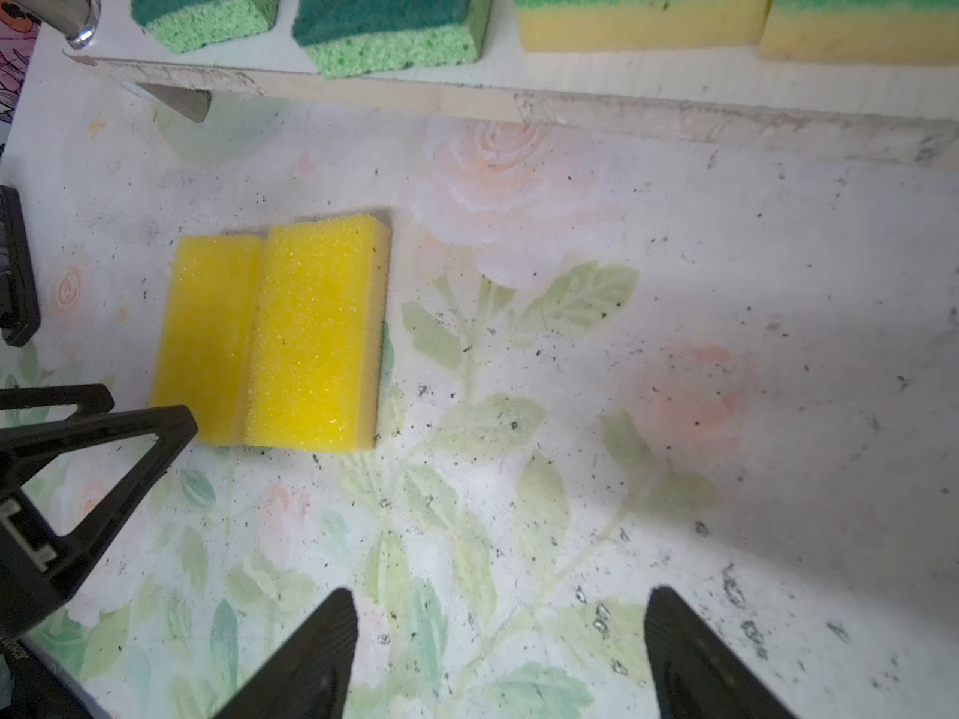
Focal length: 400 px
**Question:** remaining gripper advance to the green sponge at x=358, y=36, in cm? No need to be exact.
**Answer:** 11 cm.

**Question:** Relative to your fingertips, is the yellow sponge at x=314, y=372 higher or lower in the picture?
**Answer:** Higher.

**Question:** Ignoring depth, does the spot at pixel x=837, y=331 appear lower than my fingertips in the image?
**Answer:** No.

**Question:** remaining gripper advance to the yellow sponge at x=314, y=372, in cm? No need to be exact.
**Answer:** 12 cm.

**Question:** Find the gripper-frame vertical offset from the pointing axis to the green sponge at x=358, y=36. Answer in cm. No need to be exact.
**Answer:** Up: 12 cm.

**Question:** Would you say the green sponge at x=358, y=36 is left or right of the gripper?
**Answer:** Left.

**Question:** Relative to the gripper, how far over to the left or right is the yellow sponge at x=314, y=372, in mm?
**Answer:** Left: 93 mm.

